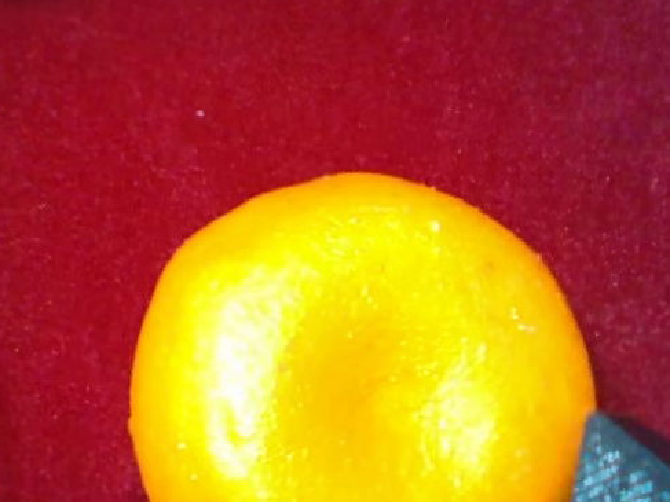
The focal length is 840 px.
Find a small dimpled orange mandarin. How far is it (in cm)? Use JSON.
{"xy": [363, 391], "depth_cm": 11.5}
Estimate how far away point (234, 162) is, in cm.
17.5
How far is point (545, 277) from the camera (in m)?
0.128
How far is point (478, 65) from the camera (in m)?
0.179
